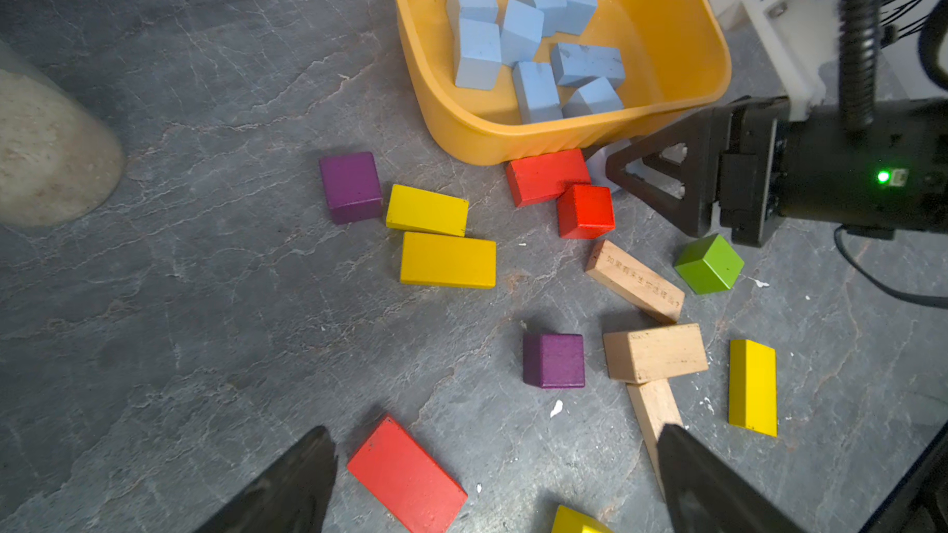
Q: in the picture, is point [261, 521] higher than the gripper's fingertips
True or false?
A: False.
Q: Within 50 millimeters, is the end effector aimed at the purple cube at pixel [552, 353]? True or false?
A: False.
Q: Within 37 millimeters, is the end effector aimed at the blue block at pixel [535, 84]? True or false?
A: False.
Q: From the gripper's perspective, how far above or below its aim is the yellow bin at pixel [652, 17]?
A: 111 millimeters up.
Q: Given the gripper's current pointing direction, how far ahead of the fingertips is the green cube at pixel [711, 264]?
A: 159 millimeters.
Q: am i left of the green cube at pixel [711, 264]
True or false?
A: True.
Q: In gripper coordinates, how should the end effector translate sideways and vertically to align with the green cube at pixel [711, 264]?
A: 160 millimeters to the right / 46 millimeters down.
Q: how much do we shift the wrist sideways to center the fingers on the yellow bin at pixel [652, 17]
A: 141 millimeters to the right.
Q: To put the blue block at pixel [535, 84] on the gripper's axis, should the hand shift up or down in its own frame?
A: Up.
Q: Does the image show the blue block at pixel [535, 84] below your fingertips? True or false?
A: False.
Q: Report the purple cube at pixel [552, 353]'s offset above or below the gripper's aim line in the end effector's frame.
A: 63 millimeters down.
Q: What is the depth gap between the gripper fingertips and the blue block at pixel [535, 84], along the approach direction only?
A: 225 millimeters.
